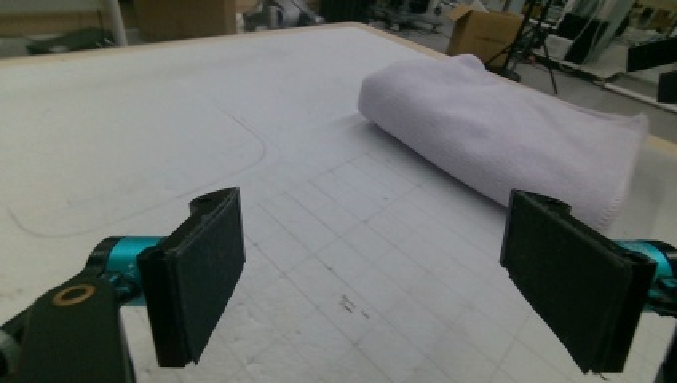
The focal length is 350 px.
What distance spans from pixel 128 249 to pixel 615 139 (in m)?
0.328

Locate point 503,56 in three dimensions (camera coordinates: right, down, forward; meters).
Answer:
(1.220, -0.998, 2.549)

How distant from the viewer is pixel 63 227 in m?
0.171

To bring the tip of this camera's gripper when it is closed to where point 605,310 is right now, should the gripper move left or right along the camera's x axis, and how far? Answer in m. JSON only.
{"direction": "right", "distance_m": 0.040}

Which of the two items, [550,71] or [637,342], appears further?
[550,71]

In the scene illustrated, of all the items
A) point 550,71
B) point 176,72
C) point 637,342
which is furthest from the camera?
point 550,71

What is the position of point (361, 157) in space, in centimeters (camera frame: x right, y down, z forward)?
(1.7, -2.6, 26.0)

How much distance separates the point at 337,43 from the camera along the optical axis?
0.468 m

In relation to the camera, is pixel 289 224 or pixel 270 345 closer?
pixel 270 345

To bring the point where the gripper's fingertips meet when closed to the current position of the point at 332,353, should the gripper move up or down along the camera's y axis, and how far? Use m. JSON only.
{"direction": "down", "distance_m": 0.059}

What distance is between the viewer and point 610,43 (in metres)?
3.153

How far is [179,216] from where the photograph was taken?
18.7 cm

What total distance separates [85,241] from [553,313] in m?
0.192

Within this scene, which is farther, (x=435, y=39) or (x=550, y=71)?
(x=435, y=39)

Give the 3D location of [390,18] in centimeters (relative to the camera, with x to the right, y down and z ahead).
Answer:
(49.0, -164.7, 328.2)

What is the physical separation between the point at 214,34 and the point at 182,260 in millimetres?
2381

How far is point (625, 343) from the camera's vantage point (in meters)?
0.063

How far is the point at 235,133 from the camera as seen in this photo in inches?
10.19

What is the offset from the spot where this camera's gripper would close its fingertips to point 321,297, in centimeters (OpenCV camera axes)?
(-1.8, 4.2, 4.8)

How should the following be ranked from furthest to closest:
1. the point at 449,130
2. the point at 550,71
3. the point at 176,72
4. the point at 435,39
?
the point at 435,39
the point at 550,71
the point at 176,72
the point at 449,130

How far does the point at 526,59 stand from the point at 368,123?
3.074 meters

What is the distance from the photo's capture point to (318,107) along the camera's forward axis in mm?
311

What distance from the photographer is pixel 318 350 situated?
5.60 inches

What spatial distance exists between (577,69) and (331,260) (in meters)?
3.415

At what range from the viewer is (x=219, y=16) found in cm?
205.0

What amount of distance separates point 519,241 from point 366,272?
0.317 feet

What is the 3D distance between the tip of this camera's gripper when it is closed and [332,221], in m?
0.090
